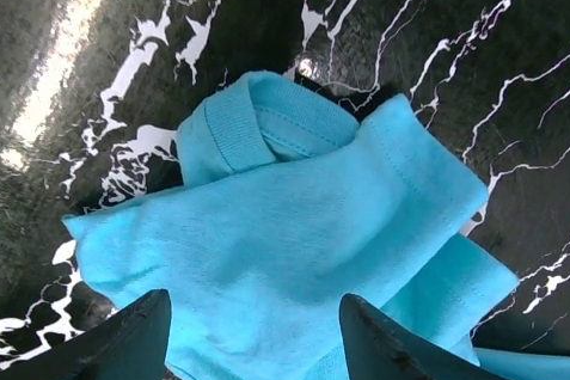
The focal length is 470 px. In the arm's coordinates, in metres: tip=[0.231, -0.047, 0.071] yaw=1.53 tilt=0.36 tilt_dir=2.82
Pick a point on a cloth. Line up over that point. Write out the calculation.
Cloth: pixel (302, 207)
Spot straight below the gripper: (249, 267)
Error right in the picture ≈ 0.019 m
Error up in the picture ≈ 0.021 m
Picture right, in the arm's axes = (cos(yaw), sin(yaw)) = (cos(1.53), sin(1.53)) = (0.041, 0.999)
Picture up, in the arm's axes = (-sin(yaw), cos(yaw)) = (-0.999, 0.041)
Move = error right * picture right + error up * picture up = 0.019 * (0.041, 0.999) + 0.021 * (-0.999, 0.041) = (-0.020, 0.020) m
New position = tip + move = (0.231, -0.047) + (-0.020, 0.020) = (0.211, -0.027) m
Distance to move = sqrt((-0.020)^2 + 0.020^2) = 0.028 m
Lined up before moving (within 0.02 m)? 0.028 >= 0.02, so no
